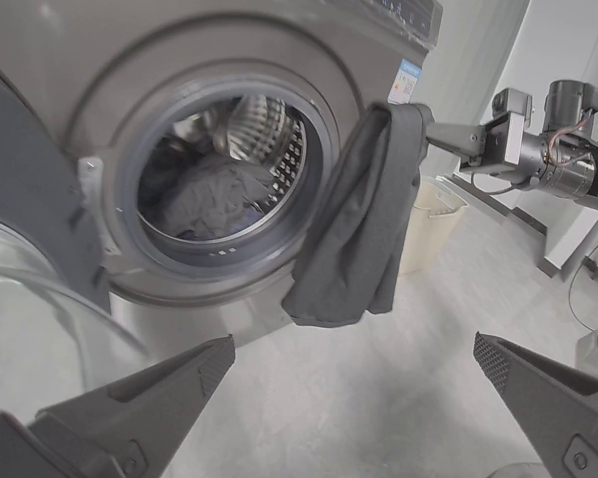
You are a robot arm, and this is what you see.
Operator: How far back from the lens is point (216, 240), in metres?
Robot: 0.491 metres.
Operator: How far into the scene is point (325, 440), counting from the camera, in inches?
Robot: The depth is 20.1 inches.
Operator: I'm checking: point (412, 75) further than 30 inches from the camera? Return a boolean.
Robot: false
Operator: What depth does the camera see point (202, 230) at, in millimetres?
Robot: 497 millimetres, roughly.
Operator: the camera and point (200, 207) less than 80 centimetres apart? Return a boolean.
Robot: true
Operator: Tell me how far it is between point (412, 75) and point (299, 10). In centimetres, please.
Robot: Around 25.5 centimetres, point to point.
